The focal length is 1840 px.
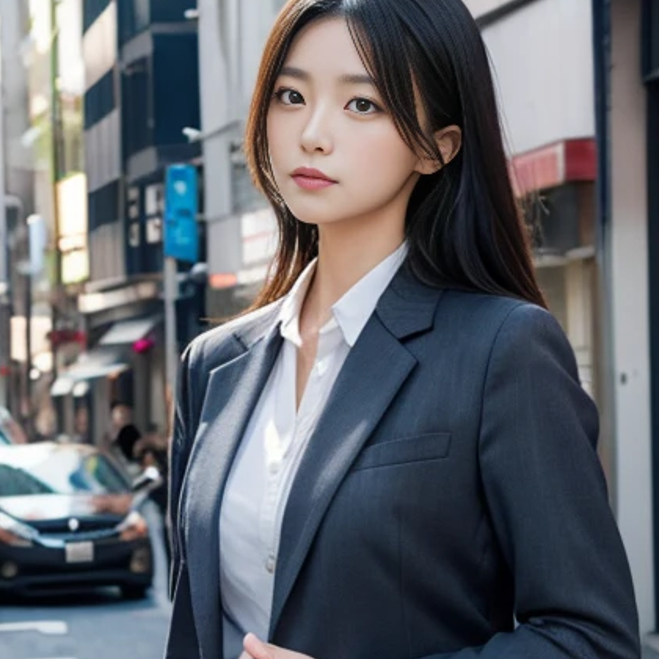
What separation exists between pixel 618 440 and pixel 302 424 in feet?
30.3

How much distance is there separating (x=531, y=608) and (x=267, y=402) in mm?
481

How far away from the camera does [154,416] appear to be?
43758 mm

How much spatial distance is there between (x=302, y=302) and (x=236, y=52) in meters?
31.7

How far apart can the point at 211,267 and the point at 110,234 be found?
13974mm

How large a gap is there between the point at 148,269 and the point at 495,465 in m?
42.9

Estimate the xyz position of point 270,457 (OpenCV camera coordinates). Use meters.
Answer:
(-0.07, 0.16, 2.30)

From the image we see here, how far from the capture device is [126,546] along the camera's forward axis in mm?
16348

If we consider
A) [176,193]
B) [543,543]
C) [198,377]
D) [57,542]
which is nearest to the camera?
[543,543]

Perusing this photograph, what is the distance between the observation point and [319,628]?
6.97 ft

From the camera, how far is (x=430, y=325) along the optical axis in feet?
7.23

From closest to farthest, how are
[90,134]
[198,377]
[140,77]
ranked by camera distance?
[198,377], [140,77], [90,134]

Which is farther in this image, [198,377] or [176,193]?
[176,193]

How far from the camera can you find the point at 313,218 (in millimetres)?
2286

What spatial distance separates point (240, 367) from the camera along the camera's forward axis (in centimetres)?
245

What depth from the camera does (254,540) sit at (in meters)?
2.23

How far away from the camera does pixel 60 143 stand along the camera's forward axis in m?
62.0

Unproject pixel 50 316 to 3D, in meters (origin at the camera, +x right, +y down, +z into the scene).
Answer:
(-10.54, -0.50, 69.40)

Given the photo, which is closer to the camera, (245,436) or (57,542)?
(245,436)

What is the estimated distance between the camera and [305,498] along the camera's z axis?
6.97 ft

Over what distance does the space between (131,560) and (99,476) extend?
5.55 ft

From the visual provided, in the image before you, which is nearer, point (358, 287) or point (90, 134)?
point (358, 287)

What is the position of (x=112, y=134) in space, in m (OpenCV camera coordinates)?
(-5.83, -5.24, 49.16)
